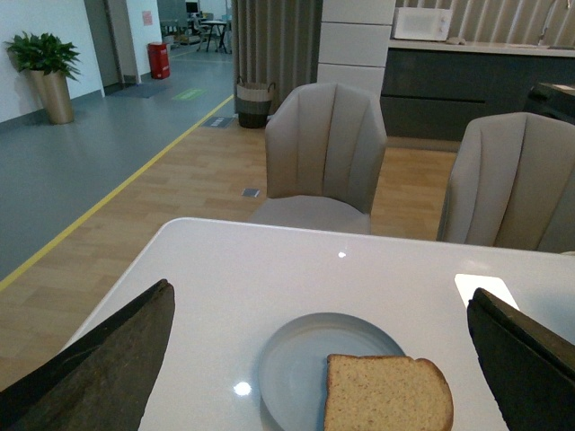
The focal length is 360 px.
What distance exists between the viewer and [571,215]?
1074 millimetres

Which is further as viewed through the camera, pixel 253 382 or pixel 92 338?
pixel 253 382

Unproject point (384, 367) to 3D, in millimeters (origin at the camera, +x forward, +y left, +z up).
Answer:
(445, -122, -184)

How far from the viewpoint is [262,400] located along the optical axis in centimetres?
43.6

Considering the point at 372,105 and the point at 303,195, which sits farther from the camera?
the point at 303,195

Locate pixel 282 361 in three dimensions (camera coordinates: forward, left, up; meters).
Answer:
(0.482, 0.006, -0.190)

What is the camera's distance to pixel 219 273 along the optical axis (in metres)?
0.659

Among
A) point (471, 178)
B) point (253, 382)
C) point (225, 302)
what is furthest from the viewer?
point (471, 178)

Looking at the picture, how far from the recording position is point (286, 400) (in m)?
0.433

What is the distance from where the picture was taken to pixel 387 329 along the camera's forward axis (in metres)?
0.541

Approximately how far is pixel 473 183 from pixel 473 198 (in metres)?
0.053

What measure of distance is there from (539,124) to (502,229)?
1.149ft

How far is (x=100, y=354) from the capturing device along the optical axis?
69 millimetres

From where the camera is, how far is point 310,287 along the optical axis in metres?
0.630

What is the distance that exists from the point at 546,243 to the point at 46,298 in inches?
75.91

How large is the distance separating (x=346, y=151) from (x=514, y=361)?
1243 mm

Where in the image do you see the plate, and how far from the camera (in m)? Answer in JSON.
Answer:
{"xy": [296, 364], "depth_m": 0.478}

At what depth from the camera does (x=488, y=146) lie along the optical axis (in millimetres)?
1086
